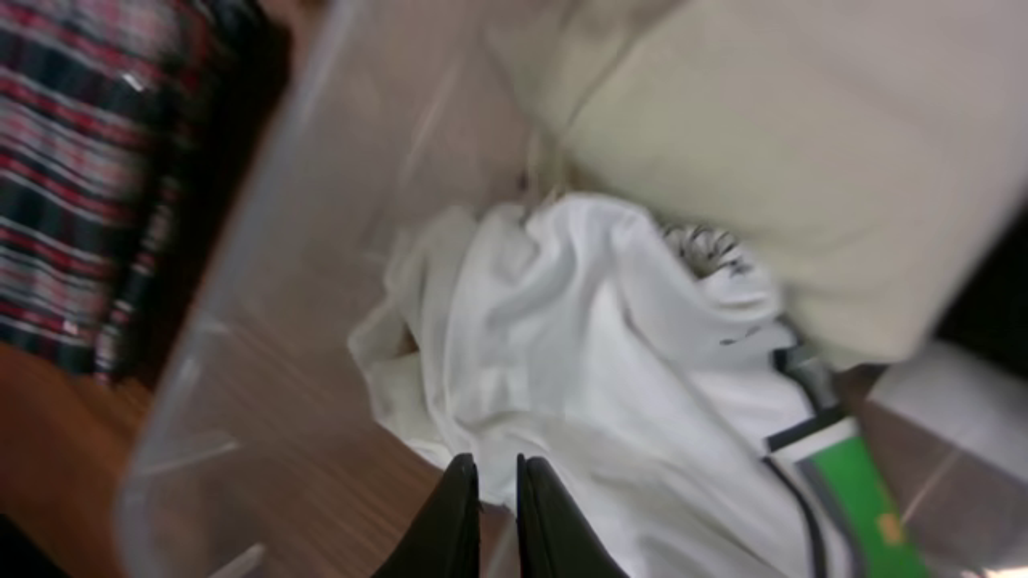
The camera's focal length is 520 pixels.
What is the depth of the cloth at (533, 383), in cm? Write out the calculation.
Physical span: about 16.4 cm
Opposite edges: (368, 382), (798, 387)
Apparent span = sqrt((798 - 368)^2 + (387 - 382)^2) = 430 px
Distance from the camera = focal length * physical span / apparent span = 520 * 16.4 / 430 = 19.8 cm
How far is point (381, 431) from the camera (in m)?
0.264
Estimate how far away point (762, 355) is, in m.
0.164
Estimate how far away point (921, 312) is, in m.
0.144
